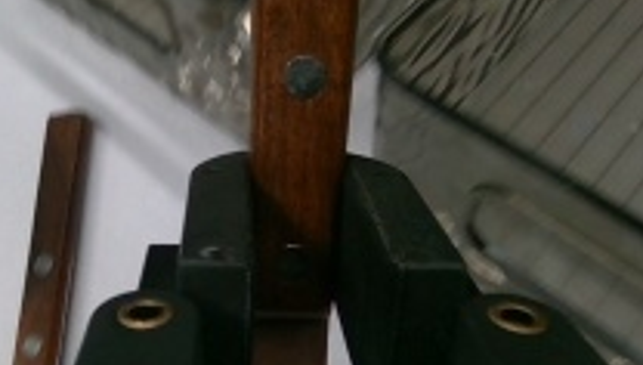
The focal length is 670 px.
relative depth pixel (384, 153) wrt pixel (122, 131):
-2.3 inches
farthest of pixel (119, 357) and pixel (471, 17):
Pixel (471, 17)
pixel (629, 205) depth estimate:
8.7 inches
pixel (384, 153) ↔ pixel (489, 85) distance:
3.1 inches
